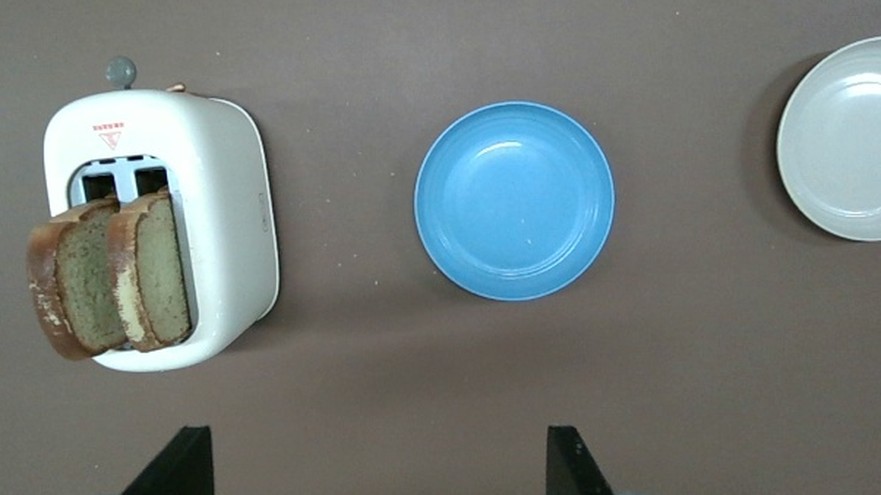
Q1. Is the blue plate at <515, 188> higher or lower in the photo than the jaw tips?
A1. higher

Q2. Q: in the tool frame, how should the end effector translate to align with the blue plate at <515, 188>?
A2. right 11.0 cm, then up 6.1 cm

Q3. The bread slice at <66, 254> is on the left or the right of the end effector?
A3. left

